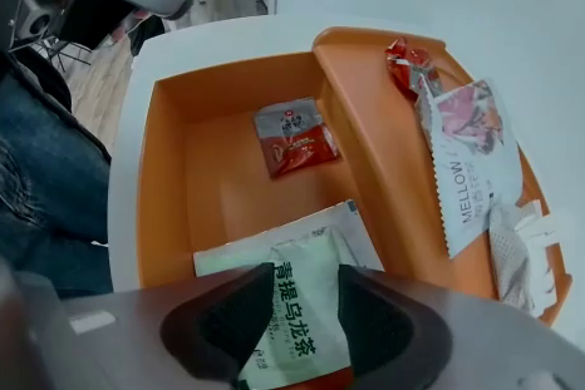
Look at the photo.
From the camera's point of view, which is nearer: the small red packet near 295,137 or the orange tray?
The orange tray.
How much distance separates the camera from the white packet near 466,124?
About 9.0 centimeters.
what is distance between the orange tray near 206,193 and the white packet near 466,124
About 18.1 centimeters.
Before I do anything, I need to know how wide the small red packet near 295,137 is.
About 5.7 centimeters.
